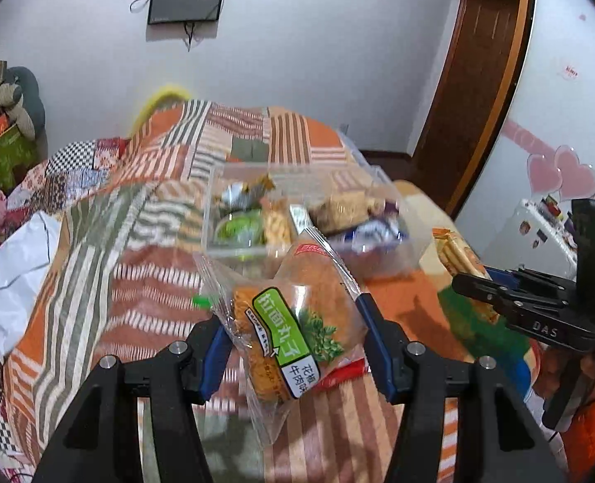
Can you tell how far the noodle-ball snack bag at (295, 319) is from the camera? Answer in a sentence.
Along the camera's viewing axis, the noodle-ball snack bag at (295, 319) is 0.092 meters out.
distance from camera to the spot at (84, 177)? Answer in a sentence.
Measured from the camera, the spot at (84, 177) is 0.656 meters away.
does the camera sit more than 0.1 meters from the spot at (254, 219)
Yes
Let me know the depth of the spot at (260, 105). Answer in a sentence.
The camera sees the spot at (260, 105) at a depth of 1.473 meters.
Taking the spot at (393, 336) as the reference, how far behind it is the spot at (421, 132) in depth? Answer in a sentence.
From the camera, the spot at (421, 132) is more distant than the spot at (393, 336) by 1.972 meters.
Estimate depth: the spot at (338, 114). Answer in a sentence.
The spot at (338, 114) sits 1.739 meters from the camera.
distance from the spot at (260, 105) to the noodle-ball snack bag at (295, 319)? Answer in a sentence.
Taking depth into account, the spot at (260, 105) and the noodle-ball snack bag at (295, 319) are 1.673 meters apart.
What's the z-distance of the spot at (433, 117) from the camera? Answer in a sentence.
The depth at the spot at (433, 117) is 1.878 meters.
